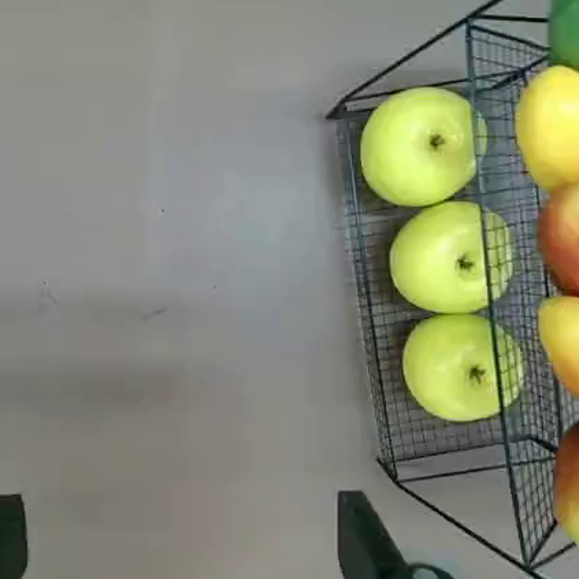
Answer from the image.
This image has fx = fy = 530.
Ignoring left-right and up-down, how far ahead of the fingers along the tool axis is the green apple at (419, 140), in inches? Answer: I'd say 13.1 in.
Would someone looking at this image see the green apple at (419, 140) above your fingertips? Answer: Yes.
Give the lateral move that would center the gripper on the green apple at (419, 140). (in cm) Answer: Approximately 18.7 cm to the right.
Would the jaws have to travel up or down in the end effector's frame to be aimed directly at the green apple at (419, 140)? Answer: The gripper should go up.
